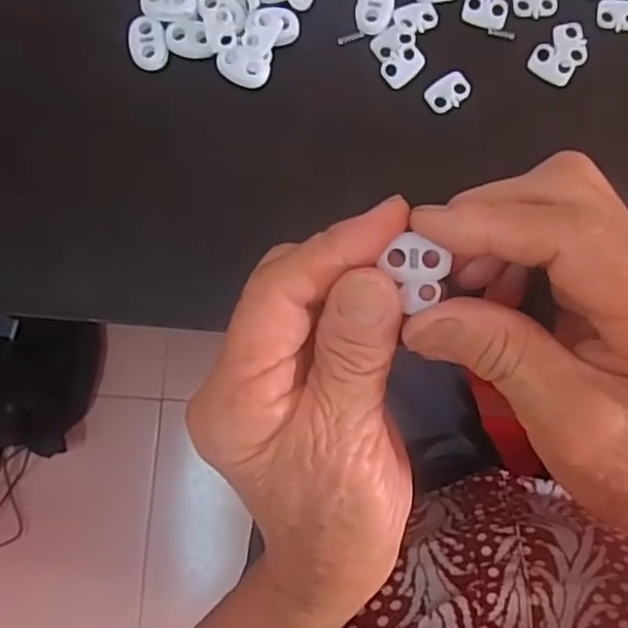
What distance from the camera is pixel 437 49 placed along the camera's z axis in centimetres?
27.2

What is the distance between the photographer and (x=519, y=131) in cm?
26.6

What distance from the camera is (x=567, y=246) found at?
0.16 metres

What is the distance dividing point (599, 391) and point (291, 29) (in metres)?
0.20

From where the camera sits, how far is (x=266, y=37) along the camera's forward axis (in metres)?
0.28

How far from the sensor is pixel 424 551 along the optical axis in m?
0.33

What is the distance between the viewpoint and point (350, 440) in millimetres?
188

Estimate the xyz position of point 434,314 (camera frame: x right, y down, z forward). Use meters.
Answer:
(0.037, 0.000, 0.186)

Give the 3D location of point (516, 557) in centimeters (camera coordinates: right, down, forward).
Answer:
(10.0, 11.7, 30.8)

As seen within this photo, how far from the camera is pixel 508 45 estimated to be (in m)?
0.27

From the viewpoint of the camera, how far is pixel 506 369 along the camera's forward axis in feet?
0.60

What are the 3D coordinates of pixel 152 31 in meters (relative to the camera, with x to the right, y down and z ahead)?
(-0.064, -0.118, 0.280)

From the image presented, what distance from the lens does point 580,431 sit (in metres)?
0.17
